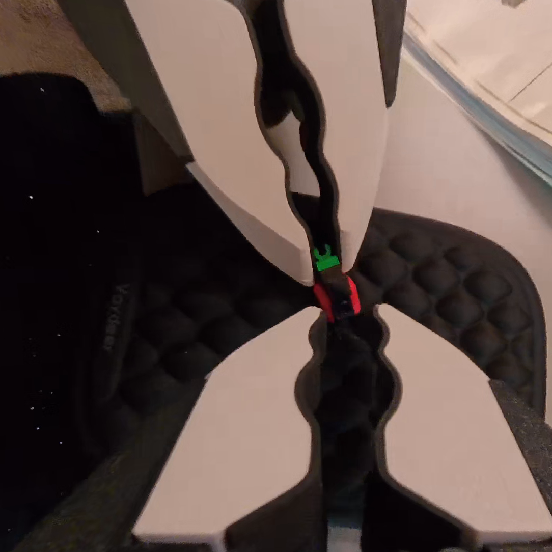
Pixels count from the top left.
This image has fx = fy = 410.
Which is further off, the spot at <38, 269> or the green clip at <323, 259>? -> spot at <38, 269>
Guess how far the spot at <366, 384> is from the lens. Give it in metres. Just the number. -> 0.146
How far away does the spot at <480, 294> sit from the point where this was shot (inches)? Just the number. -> 6.1
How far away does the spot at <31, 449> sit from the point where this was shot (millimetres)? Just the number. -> 168
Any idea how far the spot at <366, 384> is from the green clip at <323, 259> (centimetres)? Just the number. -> 4.9
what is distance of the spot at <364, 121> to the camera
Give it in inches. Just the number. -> 5.2
